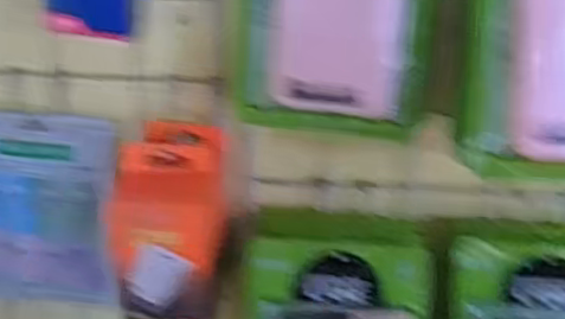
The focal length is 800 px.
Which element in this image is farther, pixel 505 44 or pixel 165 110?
pixel 165 110

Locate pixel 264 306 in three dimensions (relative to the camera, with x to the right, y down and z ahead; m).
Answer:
(-0.010, 0.091, 0.517)

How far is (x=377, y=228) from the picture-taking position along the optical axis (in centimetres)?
56.9

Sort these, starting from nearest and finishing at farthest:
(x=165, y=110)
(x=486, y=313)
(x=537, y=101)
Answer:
(x=537, y=101)
(x=486, y=313)
(x=165, y=110)

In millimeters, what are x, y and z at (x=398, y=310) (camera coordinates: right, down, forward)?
(74, 96, 514)

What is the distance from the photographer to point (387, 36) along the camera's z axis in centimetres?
45.2

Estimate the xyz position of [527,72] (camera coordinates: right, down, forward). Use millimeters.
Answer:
(127, -44, 400)

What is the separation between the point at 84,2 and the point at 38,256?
0.185m

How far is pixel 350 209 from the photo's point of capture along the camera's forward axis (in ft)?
1.859

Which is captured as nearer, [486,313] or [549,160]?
[549,160]

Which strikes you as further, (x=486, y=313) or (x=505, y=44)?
(x=486, y=313)

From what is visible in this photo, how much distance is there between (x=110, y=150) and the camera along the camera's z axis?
1.829 feet

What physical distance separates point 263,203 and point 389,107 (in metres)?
0.135

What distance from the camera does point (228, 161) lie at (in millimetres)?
553

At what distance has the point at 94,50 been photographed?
54.3cm

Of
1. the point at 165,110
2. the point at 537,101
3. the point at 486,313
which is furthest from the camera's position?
the point at 165,110

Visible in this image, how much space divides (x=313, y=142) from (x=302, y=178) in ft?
0.087

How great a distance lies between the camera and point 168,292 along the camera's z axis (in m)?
0.508

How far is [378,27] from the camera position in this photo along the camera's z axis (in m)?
0.453

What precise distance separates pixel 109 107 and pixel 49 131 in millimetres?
43

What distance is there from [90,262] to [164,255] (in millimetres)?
118

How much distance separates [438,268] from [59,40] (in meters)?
0.288

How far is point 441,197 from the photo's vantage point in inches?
22.02
